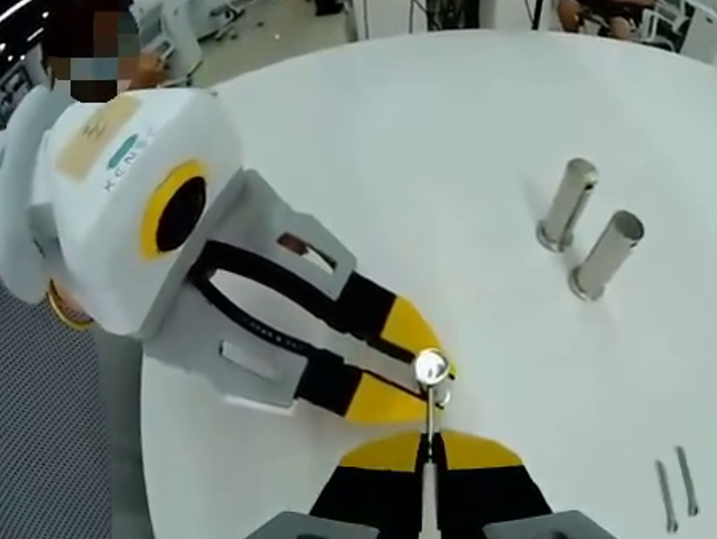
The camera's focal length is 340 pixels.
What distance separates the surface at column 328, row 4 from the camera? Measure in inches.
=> It's about 104.0 inches away.
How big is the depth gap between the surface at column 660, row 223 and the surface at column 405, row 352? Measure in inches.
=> by 1.9 inches
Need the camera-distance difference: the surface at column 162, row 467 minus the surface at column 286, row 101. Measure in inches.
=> I'd say -7.1 inches.
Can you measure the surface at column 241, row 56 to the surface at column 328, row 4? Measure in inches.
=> Looks like 41.9 inches.
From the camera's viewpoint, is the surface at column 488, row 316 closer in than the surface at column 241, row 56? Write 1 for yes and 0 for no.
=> 1
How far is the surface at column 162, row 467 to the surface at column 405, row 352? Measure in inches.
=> About 7.2 inches, straight-line.
